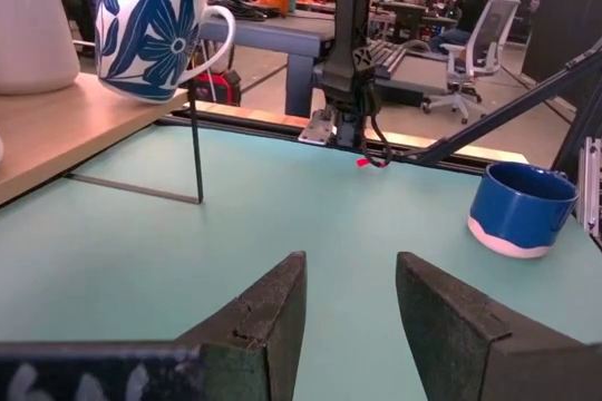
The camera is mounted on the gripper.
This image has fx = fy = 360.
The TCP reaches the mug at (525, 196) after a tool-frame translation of 22.1 cm right, 7.4 cm down and 28.7 cm forward.
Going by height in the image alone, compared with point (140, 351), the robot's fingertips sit higher.
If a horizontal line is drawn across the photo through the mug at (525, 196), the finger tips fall below it.
